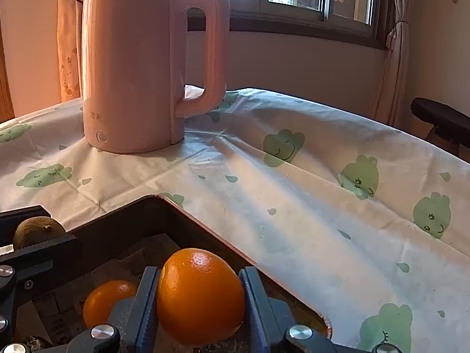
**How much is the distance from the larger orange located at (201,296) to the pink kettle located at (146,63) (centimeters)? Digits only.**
28.1

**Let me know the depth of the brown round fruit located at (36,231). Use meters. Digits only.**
0.129

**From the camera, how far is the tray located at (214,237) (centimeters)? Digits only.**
17.5

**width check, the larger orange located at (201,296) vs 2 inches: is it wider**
No.

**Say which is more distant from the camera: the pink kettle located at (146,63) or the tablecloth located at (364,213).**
pink kettle

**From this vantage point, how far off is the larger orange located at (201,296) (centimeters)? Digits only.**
9.6

